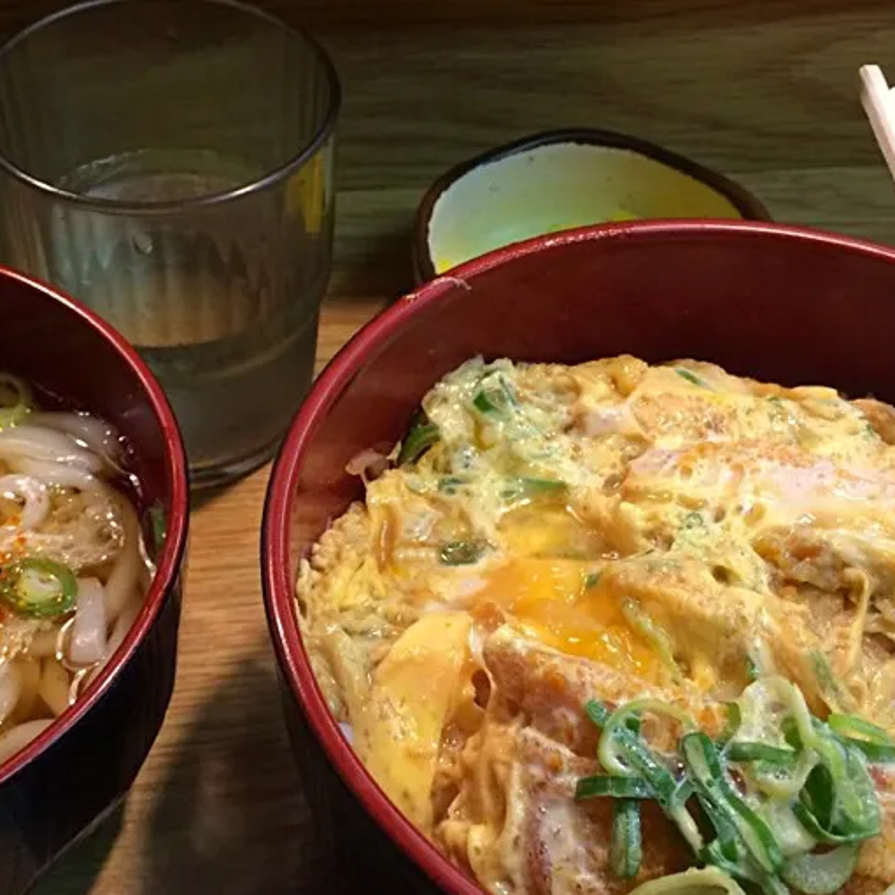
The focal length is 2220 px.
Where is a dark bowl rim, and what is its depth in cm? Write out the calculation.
Location: (571, 137)
Endpoints: (421, 200), (757, 197)
Apparent size = sqrt((757 - 421)^2 + (200 - 197)^2) = 336 px
Actual size: about 7.6 cm
Distance from the camera = focal length * actual size / apparent size = 2220 * 7.6 / 336 = 50.2 cm
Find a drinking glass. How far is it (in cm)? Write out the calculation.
Location: (174, 197)
Endpoints: (93, 0), (279, 442)
Apparent size = sqrt((279 - 93)^2 + (442 - 0)^2) = 480 px
Actual size: about 10.1 cm
Distance from the camera = focal length * actual size / apparent size = 2220 * 10.1 / 480 = 46.7 cm
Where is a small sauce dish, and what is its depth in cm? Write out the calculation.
Location: (566, 193)
Endpoints: (415, 218), (755, 197)
Apparent size = sqrt((755 - 415)^2 + (218 - 197)^2) = 341 px
Actual size: about 7.8 cm
Distance from the camera = focal length * actual size / apparent size = 2220 * 7.8 / 341 = 50.8 cm
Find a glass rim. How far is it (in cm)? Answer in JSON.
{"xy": [156, 205], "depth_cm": 43.0}
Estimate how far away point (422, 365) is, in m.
0.412
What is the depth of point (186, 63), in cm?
48.3
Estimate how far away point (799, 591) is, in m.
0.376
